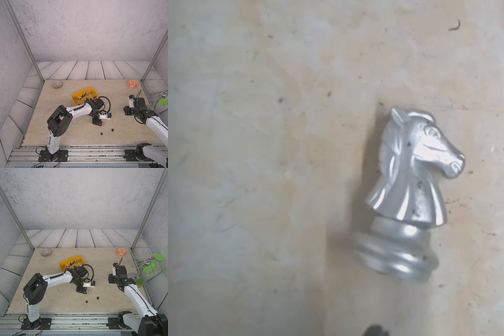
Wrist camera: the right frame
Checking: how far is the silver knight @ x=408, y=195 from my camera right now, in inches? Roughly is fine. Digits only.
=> 4
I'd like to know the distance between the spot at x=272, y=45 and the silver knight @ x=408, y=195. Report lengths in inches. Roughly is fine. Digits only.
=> 3
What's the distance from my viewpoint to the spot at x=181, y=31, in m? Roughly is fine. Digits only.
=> 0.13
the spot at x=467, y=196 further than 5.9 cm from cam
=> Yep
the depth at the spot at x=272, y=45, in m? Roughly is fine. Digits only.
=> 0.13
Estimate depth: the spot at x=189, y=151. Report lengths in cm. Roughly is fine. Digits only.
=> 14
